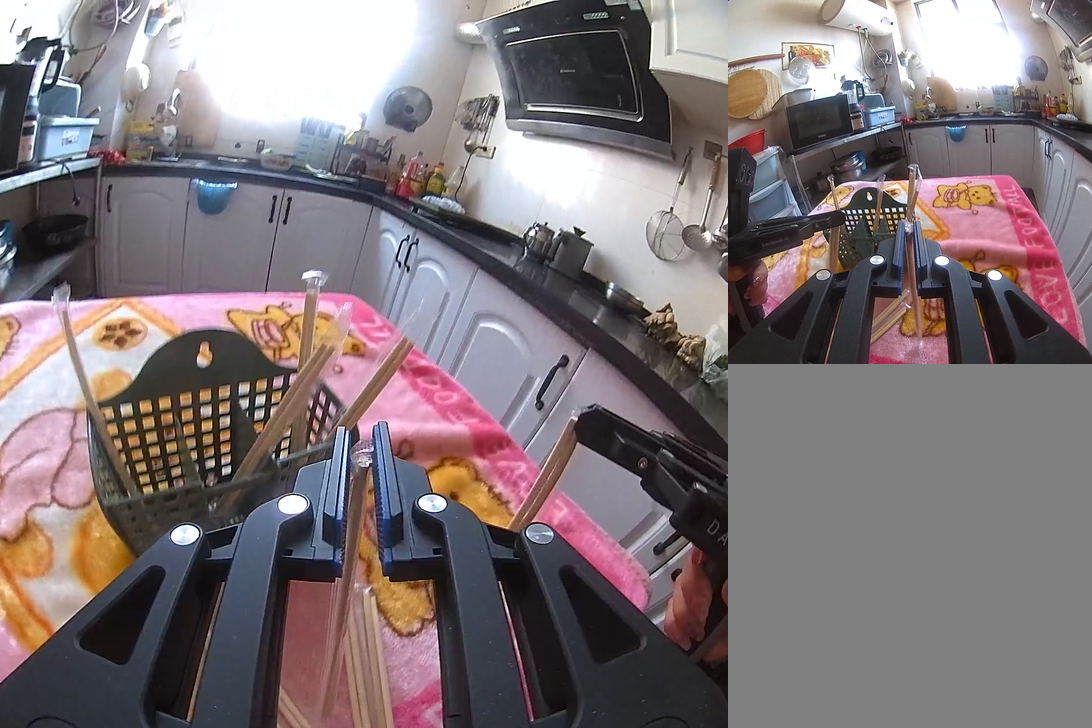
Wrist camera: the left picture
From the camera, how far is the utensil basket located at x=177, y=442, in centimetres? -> Close to 20.8 cm.
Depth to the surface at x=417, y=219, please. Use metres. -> 1.065 m or so.
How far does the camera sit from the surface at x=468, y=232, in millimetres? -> About 1071 mm.
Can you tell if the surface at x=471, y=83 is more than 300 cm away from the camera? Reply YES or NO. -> NO.
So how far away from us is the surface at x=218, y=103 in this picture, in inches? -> It's roughly 53.4 in from the lens.
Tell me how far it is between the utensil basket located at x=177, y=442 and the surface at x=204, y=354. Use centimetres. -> My estimate is 6.4 cm.
